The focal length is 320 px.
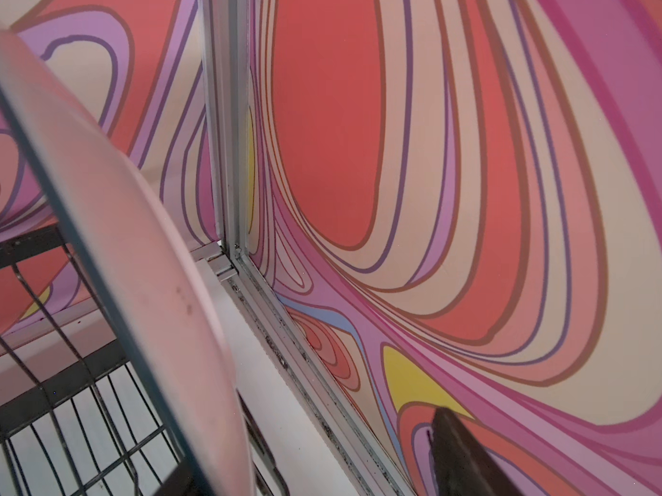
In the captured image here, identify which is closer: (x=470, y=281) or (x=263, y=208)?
(x=470, y=281)

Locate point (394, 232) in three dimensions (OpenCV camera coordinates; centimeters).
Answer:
(5.0, -1.2, 25.4)

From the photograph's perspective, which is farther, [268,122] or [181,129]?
[181,129]

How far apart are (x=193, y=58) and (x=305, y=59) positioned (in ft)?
0.473

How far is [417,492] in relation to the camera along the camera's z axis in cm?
37.6

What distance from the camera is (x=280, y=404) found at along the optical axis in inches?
15.69

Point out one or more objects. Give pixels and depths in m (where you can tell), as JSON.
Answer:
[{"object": "aluminium corner post", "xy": [226, 106], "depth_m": 0.361}, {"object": "plate", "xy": [128, 255]}]

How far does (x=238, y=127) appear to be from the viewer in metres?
0.382

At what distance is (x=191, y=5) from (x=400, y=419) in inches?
17.28

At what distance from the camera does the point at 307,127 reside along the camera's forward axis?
0.294 metres

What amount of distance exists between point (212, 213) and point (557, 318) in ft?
1.450

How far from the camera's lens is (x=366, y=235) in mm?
282

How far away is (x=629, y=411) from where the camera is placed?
0.163m

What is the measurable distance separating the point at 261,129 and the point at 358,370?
287mm

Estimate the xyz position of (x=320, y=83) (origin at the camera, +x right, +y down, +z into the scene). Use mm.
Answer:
(-9, -125, 258)

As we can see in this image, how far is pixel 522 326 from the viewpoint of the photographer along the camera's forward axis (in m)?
0.194

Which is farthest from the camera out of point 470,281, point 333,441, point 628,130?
point 333,441

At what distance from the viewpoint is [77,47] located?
10.57 inches
